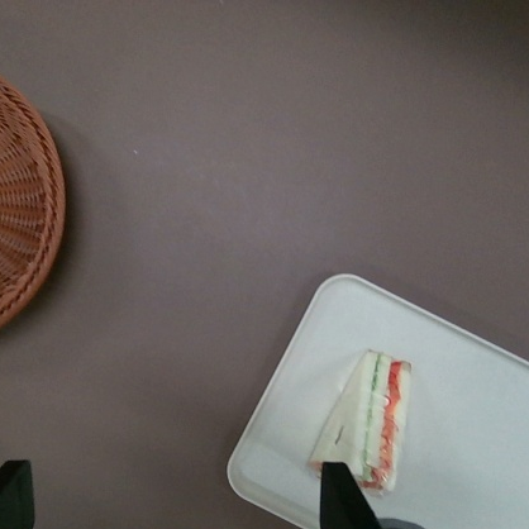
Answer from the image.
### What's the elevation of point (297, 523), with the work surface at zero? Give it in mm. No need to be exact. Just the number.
0

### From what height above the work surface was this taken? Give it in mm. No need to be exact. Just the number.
525

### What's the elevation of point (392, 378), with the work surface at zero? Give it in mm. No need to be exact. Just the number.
28

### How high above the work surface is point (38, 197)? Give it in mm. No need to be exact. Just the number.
17

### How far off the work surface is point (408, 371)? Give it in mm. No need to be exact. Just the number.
16

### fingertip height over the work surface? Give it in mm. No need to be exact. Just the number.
365

